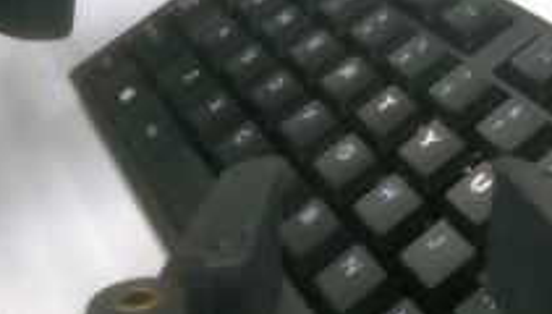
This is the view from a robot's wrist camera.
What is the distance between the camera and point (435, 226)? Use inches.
around 5.3 inches
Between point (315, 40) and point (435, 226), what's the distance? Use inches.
around 3.1 inches
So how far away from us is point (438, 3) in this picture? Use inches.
around 6.9 inches
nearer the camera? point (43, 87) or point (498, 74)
point (498, 74)
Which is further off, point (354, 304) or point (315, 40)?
point (315, 40)
